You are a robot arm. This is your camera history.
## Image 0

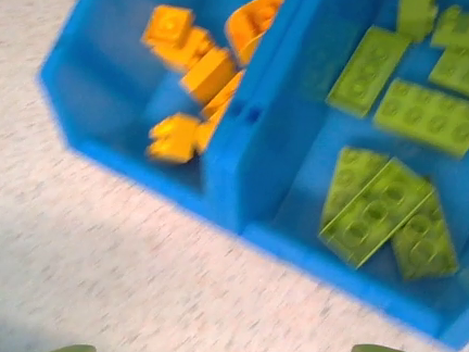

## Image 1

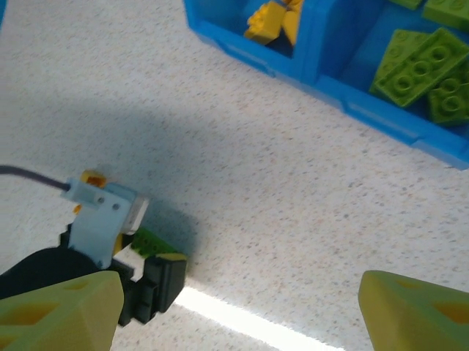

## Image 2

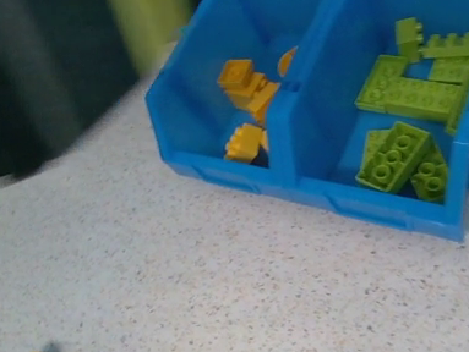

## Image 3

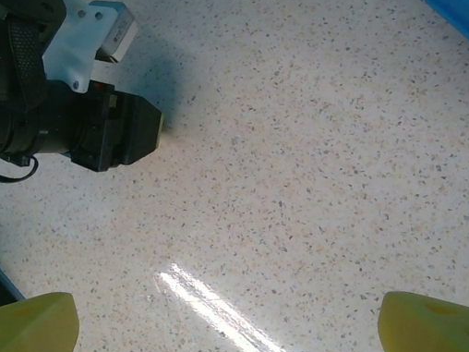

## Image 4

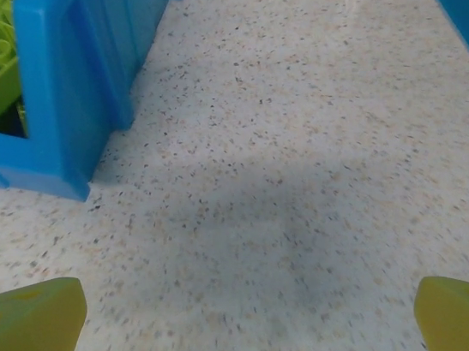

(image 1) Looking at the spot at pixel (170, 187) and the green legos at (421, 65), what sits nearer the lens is the green legos at (421, 65).
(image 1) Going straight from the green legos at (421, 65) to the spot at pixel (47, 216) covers 536 mm.
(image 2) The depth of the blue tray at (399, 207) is 363 mm.
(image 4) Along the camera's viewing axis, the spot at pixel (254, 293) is 185 mm out.
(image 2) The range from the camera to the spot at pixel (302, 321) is 410 mm.
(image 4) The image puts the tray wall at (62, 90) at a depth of 132 mm.
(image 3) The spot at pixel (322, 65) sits 314 mm from the camera.
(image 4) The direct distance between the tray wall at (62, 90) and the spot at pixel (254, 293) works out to 136 mm.
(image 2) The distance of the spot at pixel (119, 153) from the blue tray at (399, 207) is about 394 mm.
